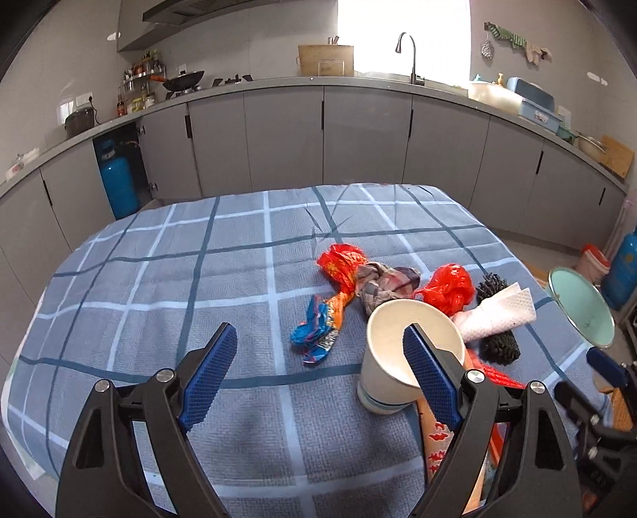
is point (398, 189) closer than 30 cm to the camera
Nope.
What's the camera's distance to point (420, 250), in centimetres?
Approx. 35.5 cm.
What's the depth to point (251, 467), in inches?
Approx. 5.4 in.
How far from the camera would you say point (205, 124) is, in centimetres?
Approx. 115.1 cm.
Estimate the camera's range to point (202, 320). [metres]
Approx. 0.253 m.
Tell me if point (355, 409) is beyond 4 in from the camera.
Yep.
